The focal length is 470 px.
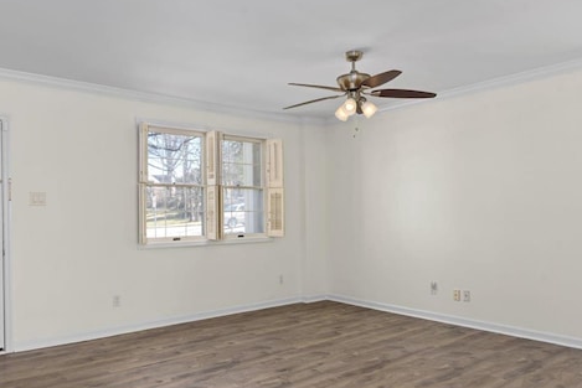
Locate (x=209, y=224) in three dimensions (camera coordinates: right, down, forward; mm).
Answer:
(-989, 376, 5633)

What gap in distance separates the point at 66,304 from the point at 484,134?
15.2 ft

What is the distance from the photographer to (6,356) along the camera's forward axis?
162 inches

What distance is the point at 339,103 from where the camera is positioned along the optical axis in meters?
5.74

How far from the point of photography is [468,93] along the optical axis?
5175 mm

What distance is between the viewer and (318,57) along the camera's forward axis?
4101mm

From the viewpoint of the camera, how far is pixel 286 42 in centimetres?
375

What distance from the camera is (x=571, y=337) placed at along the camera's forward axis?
4384 millimetres

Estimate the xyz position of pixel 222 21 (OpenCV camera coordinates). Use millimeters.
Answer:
(-479, -1204, 3314)

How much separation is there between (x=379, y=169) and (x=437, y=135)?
2.99 ft

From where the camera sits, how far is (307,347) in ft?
14.4

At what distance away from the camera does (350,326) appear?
203 inches

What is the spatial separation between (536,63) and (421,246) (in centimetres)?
229

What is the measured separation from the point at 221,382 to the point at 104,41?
276cm

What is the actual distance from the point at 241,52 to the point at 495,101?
108 inches

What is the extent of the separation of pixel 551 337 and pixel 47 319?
15.8 ft

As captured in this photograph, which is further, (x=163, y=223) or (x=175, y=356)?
(x=163, y=223)

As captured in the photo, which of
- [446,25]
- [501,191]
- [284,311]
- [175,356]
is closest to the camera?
[446,25]

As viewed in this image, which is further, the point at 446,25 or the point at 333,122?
the point at 333,122

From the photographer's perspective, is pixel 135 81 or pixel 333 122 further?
pixel 333 122

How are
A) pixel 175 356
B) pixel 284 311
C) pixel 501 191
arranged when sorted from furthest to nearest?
pixel 284 311, pixel 501 191, pixel 175 356

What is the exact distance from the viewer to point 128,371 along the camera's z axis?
147 inches

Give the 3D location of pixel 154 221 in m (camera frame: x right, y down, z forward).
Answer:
(-1.56, 0.31, 5.33)
